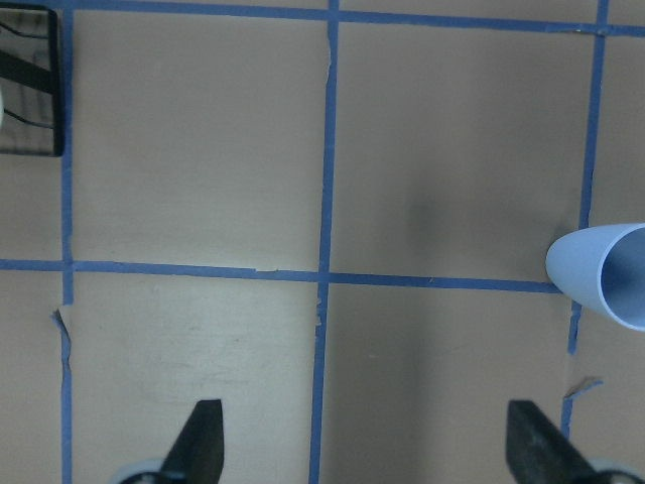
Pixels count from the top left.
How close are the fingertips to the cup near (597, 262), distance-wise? Estimated at 25.5 centimetres.
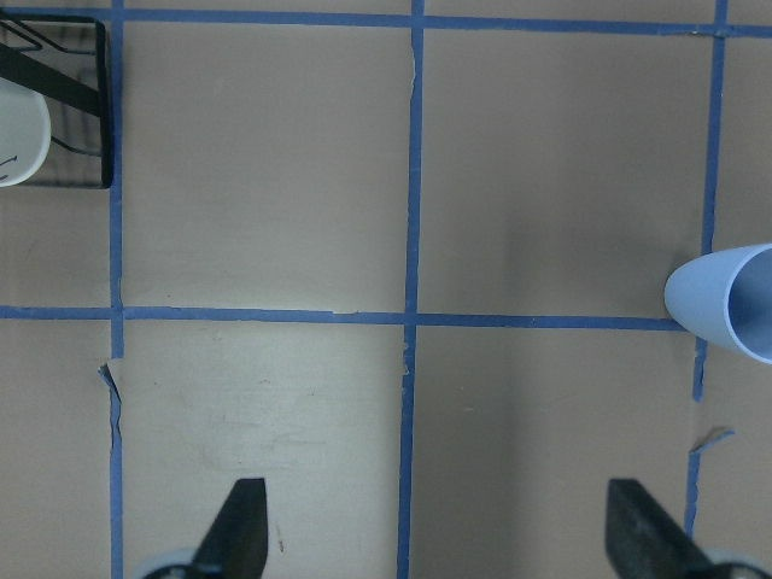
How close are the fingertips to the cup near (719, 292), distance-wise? Estimated at 29.0 centimetres.
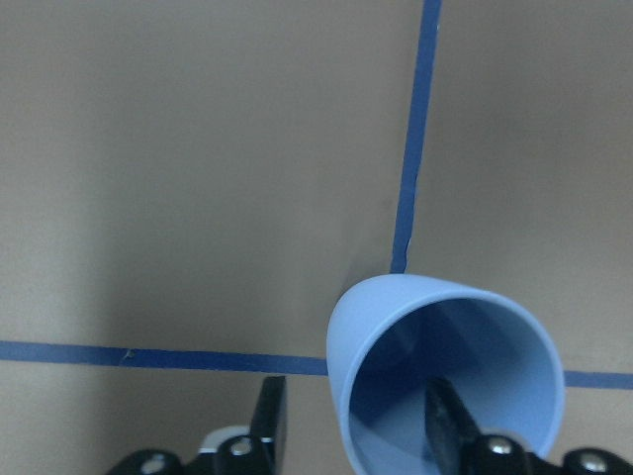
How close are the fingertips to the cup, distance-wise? Estimated at 10.3 centimetres.
